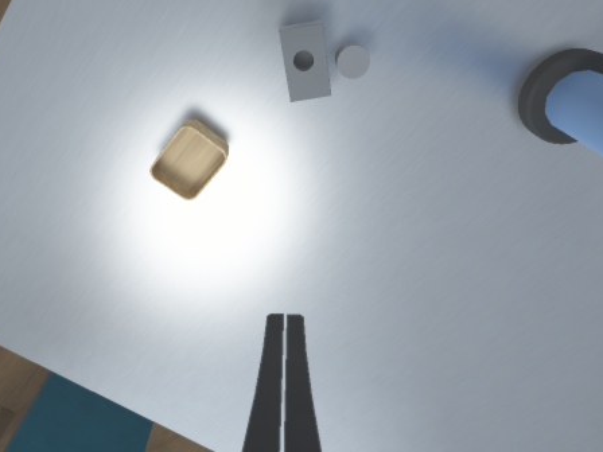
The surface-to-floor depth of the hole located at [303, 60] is 1.3 cm.
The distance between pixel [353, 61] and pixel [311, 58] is 3.8 cm.
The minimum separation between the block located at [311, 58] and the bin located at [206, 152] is 8.3 cm.
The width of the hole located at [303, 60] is 1.8 cm.
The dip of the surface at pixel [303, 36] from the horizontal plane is 0°.
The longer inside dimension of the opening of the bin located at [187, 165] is 6.8 cm.
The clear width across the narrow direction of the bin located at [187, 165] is 5.2 cm.
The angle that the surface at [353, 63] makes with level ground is 0°.
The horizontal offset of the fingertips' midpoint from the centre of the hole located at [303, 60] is 1.9 cm.
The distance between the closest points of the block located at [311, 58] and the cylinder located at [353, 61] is 0.9 cm.
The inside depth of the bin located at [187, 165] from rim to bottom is 2.1 cm.
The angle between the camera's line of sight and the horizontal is 58°.
